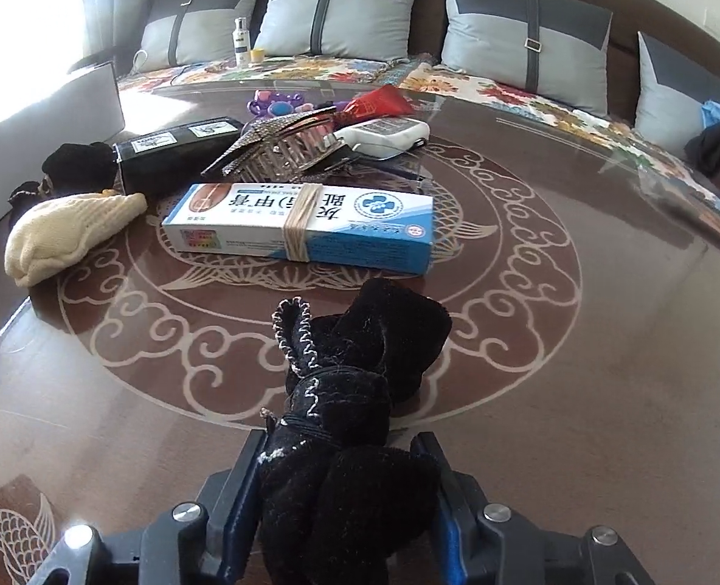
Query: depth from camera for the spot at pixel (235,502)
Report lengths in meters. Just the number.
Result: 0.074
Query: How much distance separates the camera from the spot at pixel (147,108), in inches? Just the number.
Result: 18.4
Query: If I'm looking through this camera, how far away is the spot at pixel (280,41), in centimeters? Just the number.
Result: 108.2
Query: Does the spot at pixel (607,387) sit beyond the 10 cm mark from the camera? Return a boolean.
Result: True
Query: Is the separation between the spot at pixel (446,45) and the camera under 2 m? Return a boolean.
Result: True
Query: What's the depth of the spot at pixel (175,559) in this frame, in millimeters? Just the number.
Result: 52
